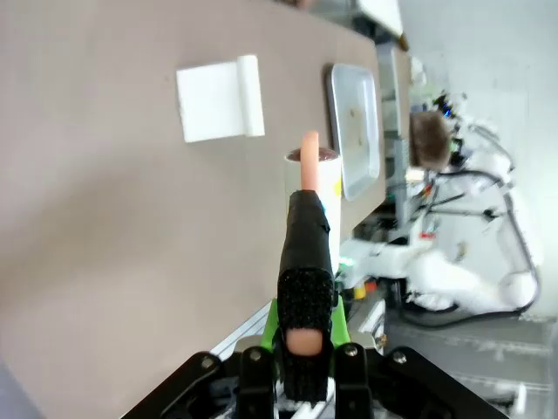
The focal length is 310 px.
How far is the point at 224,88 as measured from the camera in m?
0.389

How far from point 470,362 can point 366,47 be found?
339.5 cm

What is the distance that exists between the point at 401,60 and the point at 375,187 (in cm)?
143.5

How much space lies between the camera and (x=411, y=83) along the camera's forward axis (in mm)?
2144

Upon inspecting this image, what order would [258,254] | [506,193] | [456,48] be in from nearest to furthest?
1. [258,254]
2. [506,193]
3. [456,48]

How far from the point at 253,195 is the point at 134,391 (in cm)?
37.4

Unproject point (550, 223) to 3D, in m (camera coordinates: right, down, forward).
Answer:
(3.212, -0.040, 2.856)

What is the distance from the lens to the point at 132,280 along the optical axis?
370 mm

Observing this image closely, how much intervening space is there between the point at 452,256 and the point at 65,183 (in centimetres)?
436.4

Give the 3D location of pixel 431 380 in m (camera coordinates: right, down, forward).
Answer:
(0.045, 0.047, 0.083)

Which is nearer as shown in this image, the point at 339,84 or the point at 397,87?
the point at 339,84

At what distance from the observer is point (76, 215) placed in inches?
11.81

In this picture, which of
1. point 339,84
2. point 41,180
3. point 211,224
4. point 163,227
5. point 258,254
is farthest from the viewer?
point 339,84

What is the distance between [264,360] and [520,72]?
4112 millimetres

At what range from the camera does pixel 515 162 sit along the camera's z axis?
2987 mm

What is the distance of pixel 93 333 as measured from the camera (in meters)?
0.324

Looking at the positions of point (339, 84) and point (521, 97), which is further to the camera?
point (521, 97)

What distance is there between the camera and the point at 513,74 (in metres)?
2.659

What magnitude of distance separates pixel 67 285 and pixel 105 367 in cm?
12.4

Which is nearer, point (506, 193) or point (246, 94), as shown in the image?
point (246, 94)

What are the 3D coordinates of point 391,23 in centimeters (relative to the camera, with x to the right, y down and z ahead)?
(48.3, -93.1, 117.5)

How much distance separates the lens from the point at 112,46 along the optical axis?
0.296m

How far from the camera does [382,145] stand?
3.499ft
